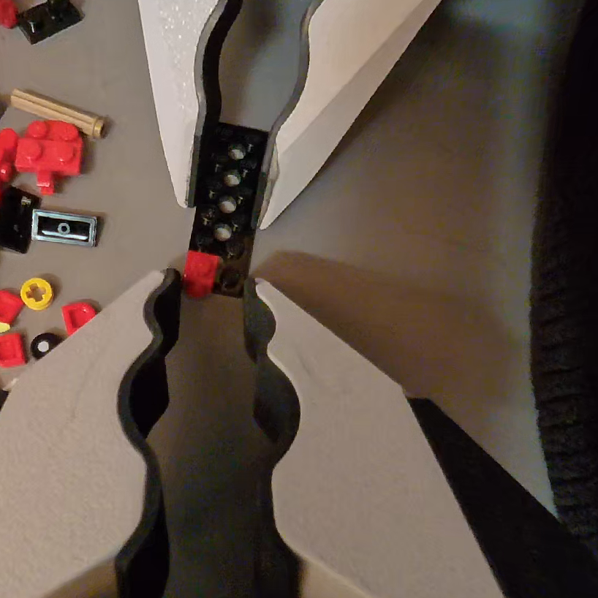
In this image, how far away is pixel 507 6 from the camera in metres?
0.206

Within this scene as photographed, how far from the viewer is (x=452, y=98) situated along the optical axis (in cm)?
19.1

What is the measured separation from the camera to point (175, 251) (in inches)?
6.08

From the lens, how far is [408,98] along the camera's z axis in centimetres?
18.7

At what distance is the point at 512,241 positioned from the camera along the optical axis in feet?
0.596

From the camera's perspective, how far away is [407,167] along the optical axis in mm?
180

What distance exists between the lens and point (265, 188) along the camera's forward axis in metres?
0.146
